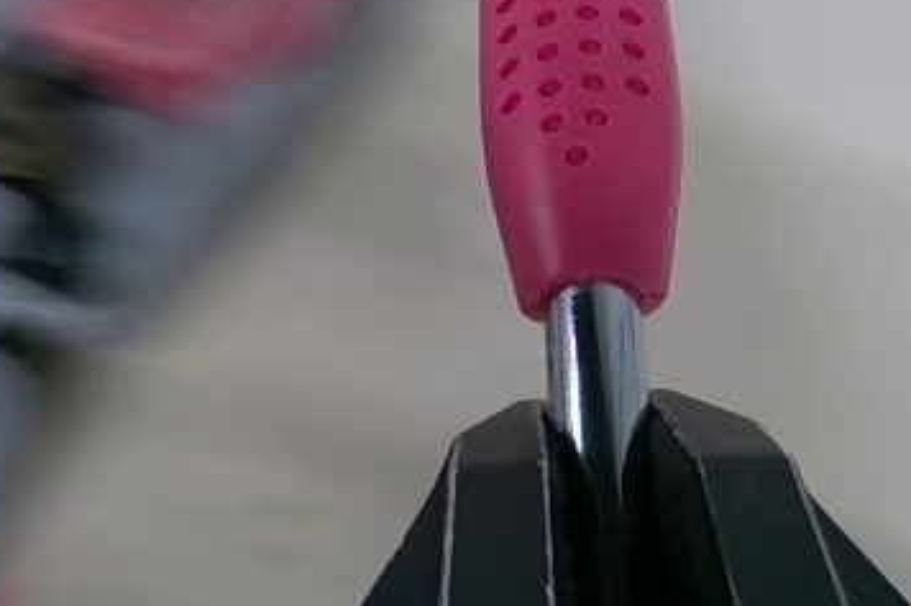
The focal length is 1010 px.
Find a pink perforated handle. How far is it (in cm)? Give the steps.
Location: (579, 77)
Opposite edges: (481, 37), (667, 34)
Size in the image = √((667 - 481)² + (37 - 34)²) = 186 px
Real size ≈ 2.1 cm
Distance from the camera = focal length × real size / size in the image = 1010 × 2.1 / 186 = 11.4 cm
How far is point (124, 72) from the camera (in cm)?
19.2
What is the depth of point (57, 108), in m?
0.188
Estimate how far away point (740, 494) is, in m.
0.069
